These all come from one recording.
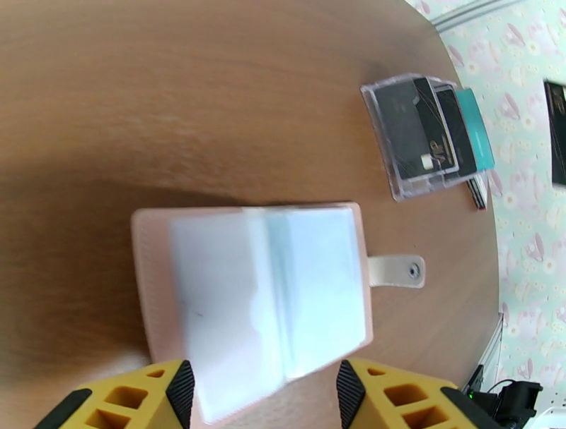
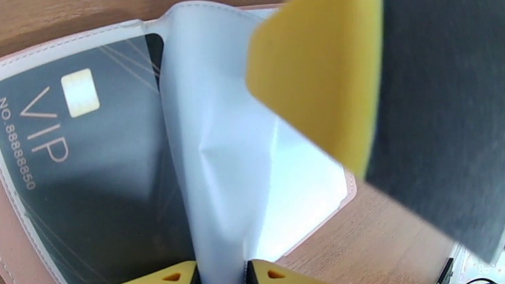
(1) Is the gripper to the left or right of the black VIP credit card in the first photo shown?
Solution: Left
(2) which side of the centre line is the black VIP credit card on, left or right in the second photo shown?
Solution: Left
